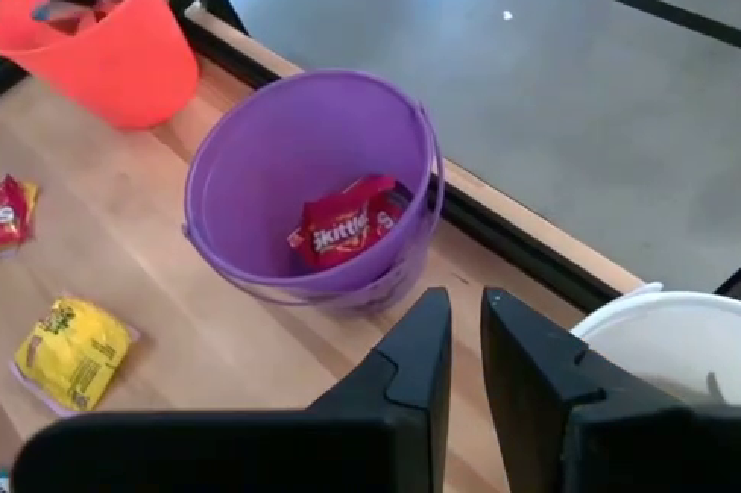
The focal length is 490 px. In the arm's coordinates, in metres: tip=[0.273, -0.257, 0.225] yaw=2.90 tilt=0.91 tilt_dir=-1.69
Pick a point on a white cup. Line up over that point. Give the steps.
White cup: at (718, 352)
Where the gripper would land: (499, 441)
Gap right in the image ~ 0.113 m
Gap up in the image ~ 0.029 m
Image right, in the arm's axes = (cos(yaw), sin(yaw)) = (cos(2.90), sin(2.90)) = (-0.971, 0.239)
Image up, in the arm's axes = (-sin(yaw), cos(yaw)) = (-0.239, -0.971)
Move = gap right * image right + gap up * image up = 0.113 * (-0.971, 0.239) + 0.029 * (-0.239, -0.971) = (-0.117, -0.001) m
Target = tip + move = (0.273, -0.257) + (-0.117, -0.001) = (0.156, -0.258) m
Length of the move = sqrt((-0.117)**2 + (-0.001)**2) = 0.117 m
Lined up already (within 0.02 m)? 0.117 >= 0.02, so no
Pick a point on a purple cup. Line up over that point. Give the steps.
Purple cup: at (309, 190)
Where the gripper would land: (499, 441)
Gap right in the image ~ -0.131 m
Gap up in the image ~ 0.176 m
Image right, in the arm's axes = (cos(yaw), sin(yaw)) = (cos(2.90), sin(2.90)) = (-0.971, 0.239)
Image up, in the arm's axes = (-sin(yaw), cos(yaw)) = (-0.239, -0.971)
Move = gap right * image right + gap up * image up = -0.131 * (-0.971, 0.239) + 0.176 * (-0.239, -0.971) = (0.085, -0.202) m
Target = tip + move = (0.273, -0.257) + (0.085, -0.202) = (0.358, -0.459) m
Length of the move = sqrt(0.085**2 + (-0.202)**2) = 0.219 m
Lined up already (within 0.02 m)? 0.219 >= 0.02, so no
